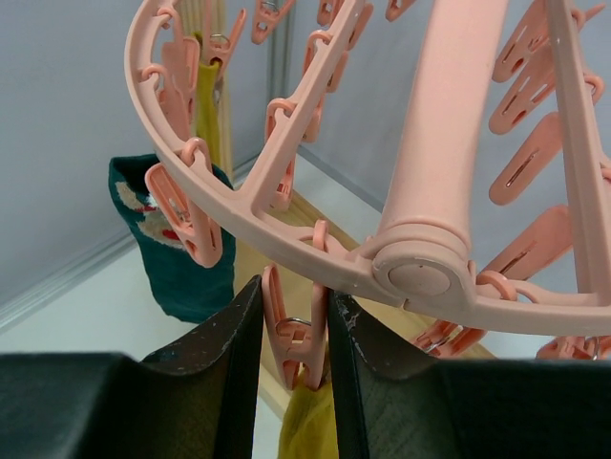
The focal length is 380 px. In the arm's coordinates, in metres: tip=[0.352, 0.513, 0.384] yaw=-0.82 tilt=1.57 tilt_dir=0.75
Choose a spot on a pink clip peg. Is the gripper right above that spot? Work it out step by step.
Pink clip peg: at (198, 231)
Going straight down, the gripper lands at: (296, 283)
Offset right in the image ≈ -0.041 m
Offset up in the image ≈ 0.019 m
Image right, in the arm's axes = (cos(yaw), sin(yaw)) = (cos(-0.82), sin(-0.82)) = (0.682, -0.731)
Image up, in the arm's axes = (-sin(yaw), cos(yaw)) = (0.731, 0.682)
Move = offset right × image right + offset up × image up = -0.041 × (0.682, -0.731) + 0.019 × (0.731, 0.682) = (-0.014, 0.043) m
Target = tip + move = (0.352, 0.513) + (-0.014, 0.043) = (0.338, 0.556) m
Distance to move = √((-0.014)² + 0.043²) = 0.045 m
Lined up (within 0.02 m)? 0.045 ≥ 0.02, so no
